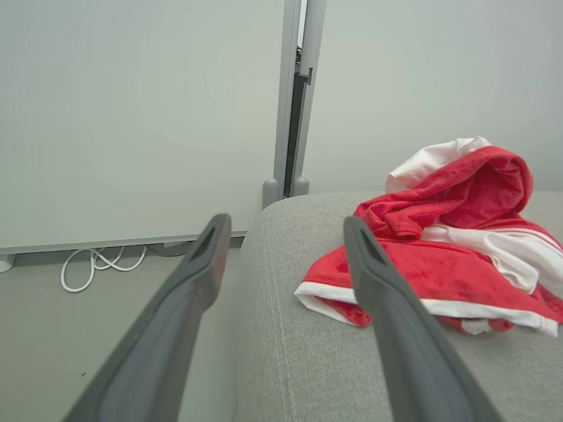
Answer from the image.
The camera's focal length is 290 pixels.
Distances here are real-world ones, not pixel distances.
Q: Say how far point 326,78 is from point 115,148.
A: 464 mm
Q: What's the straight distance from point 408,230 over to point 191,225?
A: 604 mm
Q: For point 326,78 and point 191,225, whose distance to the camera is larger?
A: Point 191,225
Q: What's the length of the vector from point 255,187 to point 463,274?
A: 556 mm
